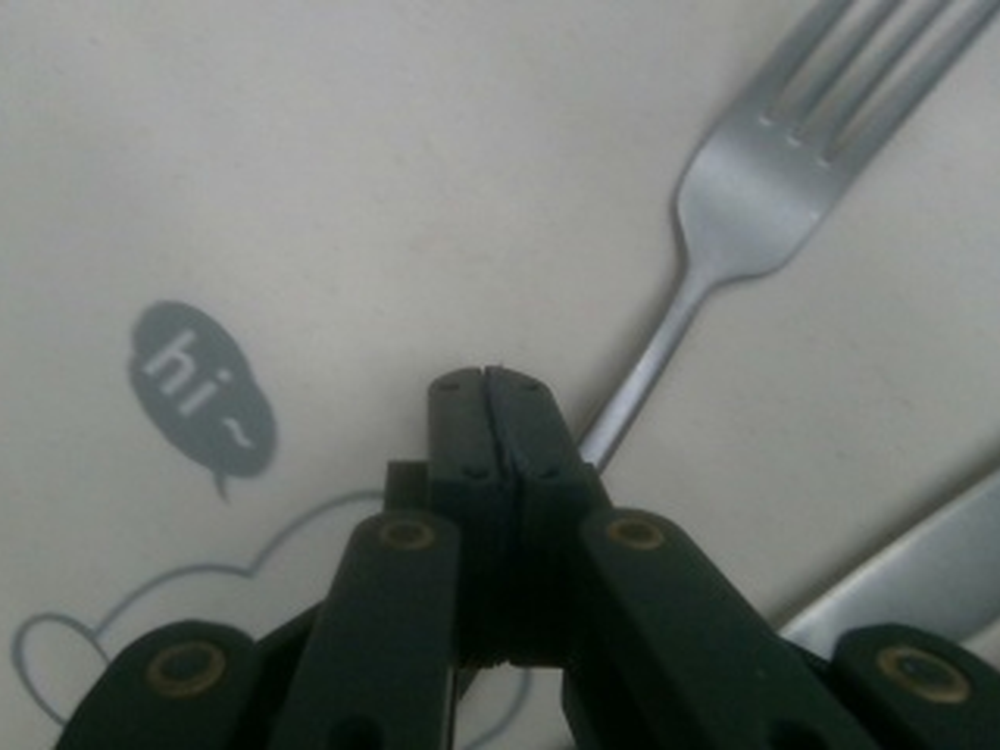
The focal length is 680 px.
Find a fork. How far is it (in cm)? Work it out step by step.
Location: (814, 117)
Edges: (700, 150), (805, 238)
Span in pixels = √((805 - 700)² + (238 - 150)²) = 137 px
Actual span ≈ 2.4 cm
Depth = focal length × actual span / span in pixels = 680 × 2.4 / 137 = 11.9 cm
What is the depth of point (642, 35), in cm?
11.6
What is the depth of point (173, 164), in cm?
11.3
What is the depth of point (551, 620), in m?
0.076
